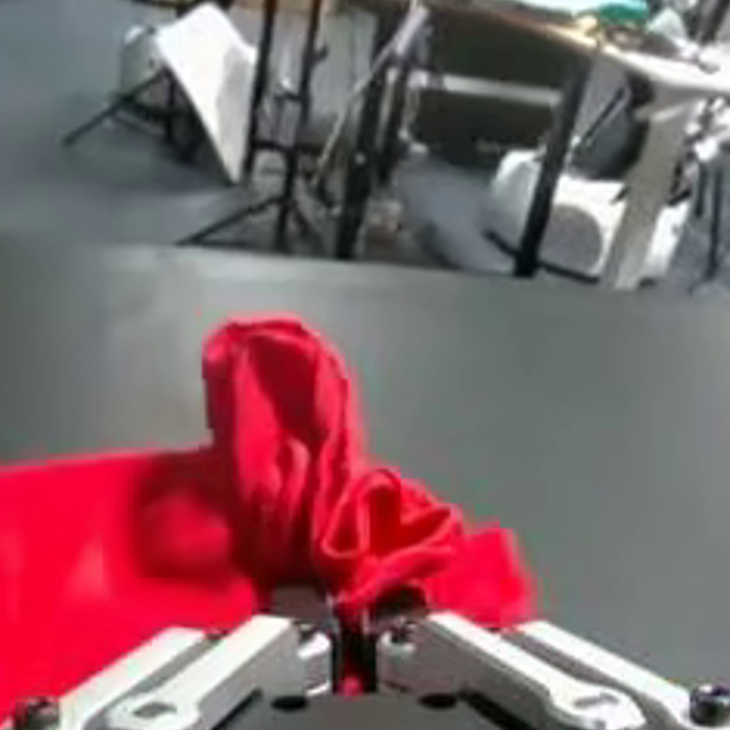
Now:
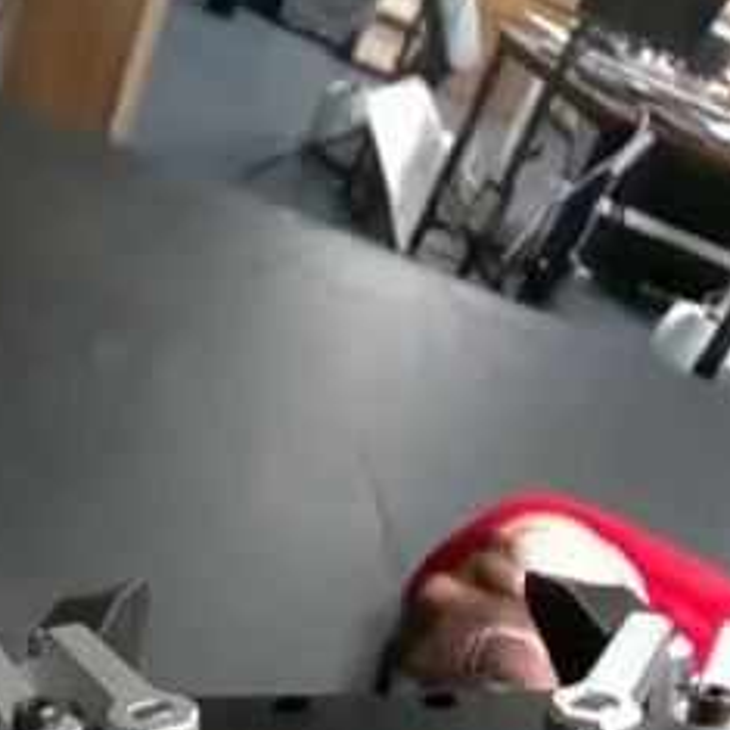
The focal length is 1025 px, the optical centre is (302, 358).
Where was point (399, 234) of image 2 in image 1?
[228, 163]
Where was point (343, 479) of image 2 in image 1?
hidden
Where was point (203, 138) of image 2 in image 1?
[12, 121]
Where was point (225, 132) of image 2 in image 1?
[33, 108]
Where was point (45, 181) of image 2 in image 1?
out of view
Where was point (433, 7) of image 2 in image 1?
out of view
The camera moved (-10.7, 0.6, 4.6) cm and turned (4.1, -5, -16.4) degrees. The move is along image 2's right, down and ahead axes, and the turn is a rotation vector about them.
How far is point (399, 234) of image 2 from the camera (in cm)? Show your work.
Match in image 1: (228, 163)
Lens distortion: small
With the camera's turn undone = (228, 163) rotated by (-4.1, 5, 16.4) degrees = (364, 237)
Disparity in x = 364 − 399 = -35 px
Pixels from centre = 364 − 302 = 62 px
Depth = (focal length × move right − pixels from centre × move ahead) ÷ disparity = (1025 × (-10.7) − 62 × 4.6) ÷ (-35) = (-10967.5 − 285.2) ÷ (-35) = -11252.7 ÷ (-35) = 321.5 cm
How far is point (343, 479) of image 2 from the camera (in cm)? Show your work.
Match in image 1: hidden, so can't triangulate
Estimated depth ≈ 35.0 cm
